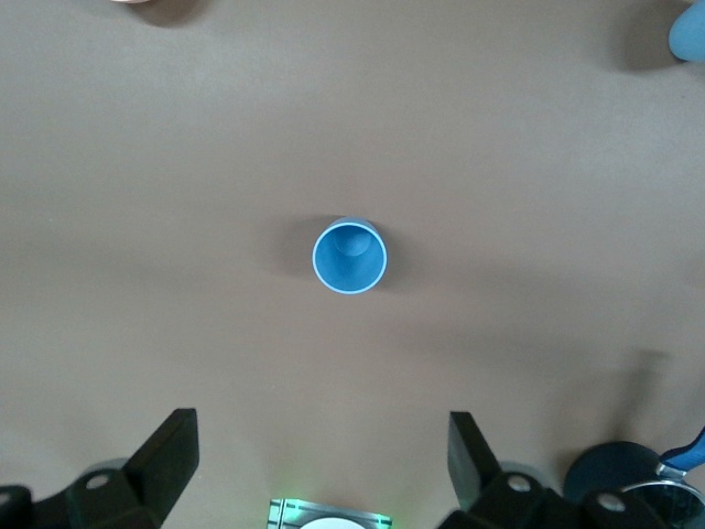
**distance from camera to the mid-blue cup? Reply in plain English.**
Approximately 55.3cm.

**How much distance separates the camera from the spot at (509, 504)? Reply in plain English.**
The spot at (509, 504) sits about 9.7cm away.

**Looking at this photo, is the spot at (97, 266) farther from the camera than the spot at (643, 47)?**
Yep

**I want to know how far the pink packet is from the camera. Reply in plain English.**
I don't see the pink packet anywhere in the frame.

